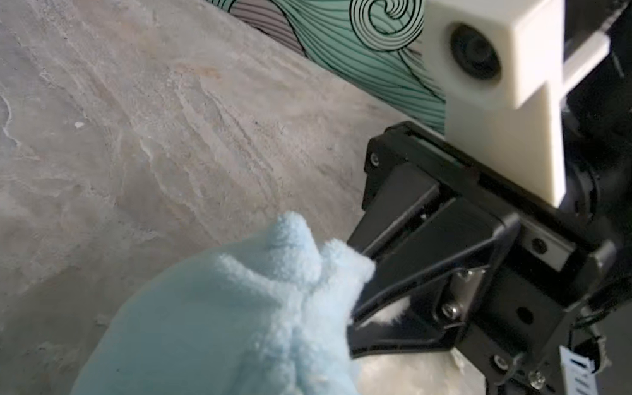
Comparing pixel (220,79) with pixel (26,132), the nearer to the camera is pixel (26,132).
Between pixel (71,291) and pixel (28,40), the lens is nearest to pixel (71,291).
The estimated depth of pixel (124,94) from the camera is 45.0 cm.
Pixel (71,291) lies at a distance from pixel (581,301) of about 31.9 cm.
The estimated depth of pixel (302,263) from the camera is 11.5 cm.
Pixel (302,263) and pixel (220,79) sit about 45.7 cm from each other.
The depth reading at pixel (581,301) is 15.7 cm.
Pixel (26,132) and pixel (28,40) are 13.2 cm apart.
